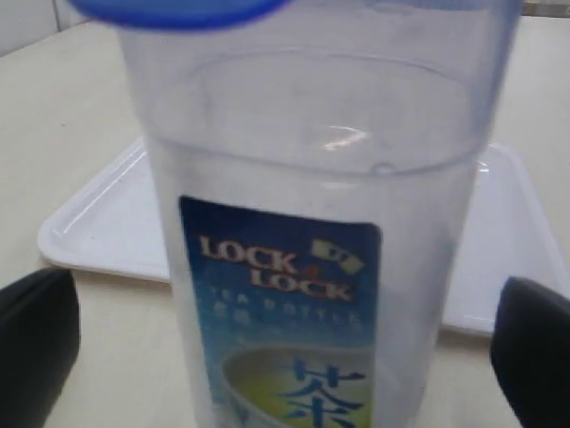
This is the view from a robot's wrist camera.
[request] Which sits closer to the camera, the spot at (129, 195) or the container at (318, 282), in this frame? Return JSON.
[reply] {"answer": "container at (318, 282)"}
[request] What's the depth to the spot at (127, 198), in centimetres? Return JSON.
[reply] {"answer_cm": 31.5}
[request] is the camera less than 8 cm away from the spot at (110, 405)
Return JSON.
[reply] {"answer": false}
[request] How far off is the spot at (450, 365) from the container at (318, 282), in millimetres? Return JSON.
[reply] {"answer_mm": 135}
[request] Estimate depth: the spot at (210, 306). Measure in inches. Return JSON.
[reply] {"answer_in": 4.4}
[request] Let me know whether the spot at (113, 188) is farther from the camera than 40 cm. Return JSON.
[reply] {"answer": false}
